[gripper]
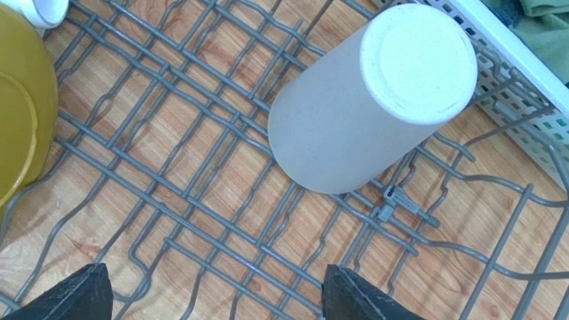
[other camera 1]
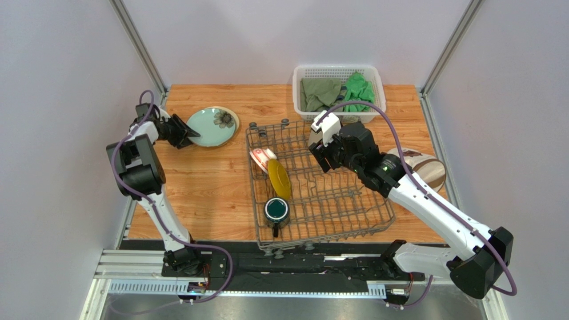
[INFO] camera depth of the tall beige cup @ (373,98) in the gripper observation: 26.4 centimeters
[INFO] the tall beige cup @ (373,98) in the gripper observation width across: 6.5 centimeters
